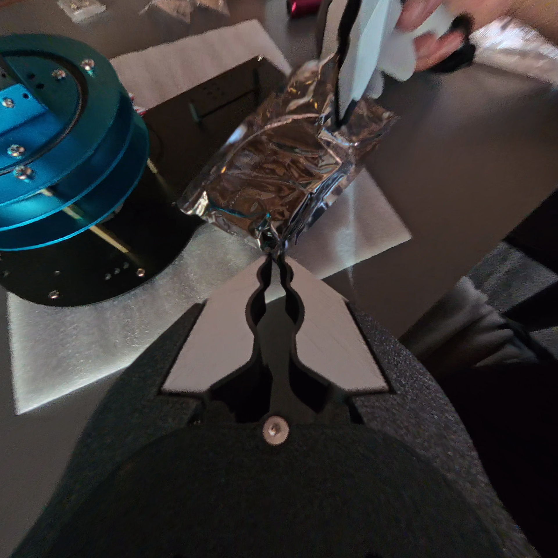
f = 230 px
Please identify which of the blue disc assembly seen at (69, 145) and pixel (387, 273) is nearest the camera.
the blue disc assembly seen at (69, 145)
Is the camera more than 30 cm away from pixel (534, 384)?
no
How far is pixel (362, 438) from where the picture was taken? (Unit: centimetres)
5.0 cm
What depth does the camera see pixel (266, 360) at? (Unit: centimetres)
15.1 cm
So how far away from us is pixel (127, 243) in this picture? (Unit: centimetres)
16.6 cm
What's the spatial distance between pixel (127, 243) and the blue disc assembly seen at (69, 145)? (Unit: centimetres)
7.2 cm
